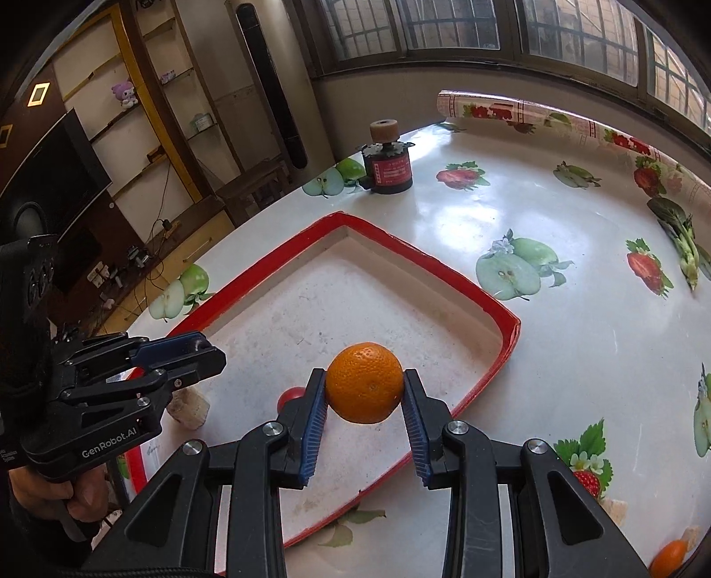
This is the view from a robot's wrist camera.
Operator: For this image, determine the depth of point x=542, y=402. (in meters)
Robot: 0.142 m
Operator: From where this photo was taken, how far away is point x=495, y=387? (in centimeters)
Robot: 15.9 cm
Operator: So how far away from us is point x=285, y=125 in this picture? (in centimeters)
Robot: 147.1 cm
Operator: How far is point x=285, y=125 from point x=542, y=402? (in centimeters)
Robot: 193.7 cm
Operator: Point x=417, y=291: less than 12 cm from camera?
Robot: no
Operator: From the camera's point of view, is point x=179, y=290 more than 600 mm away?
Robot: no
